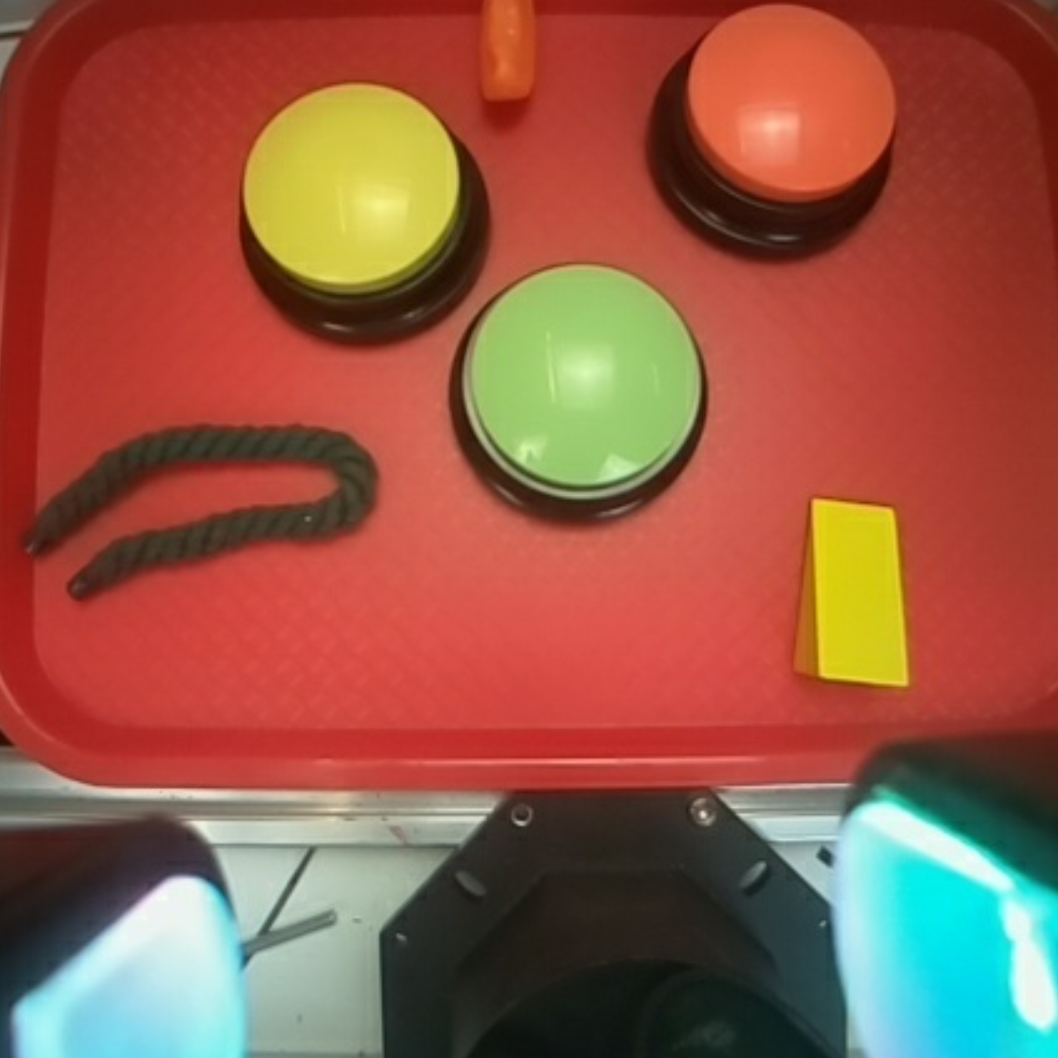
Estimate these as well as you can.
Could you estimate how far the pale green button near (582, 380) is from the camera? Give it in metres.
0.26
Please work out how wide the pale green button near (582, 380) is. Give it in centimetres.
8
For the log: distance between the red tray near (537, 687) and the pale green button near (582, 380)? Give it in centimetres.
10
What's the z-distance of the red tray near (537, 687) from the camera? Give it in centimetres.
29
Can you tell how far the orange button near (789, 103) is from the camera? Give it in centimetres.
27
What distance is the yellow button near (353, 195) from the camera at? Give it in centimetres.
26
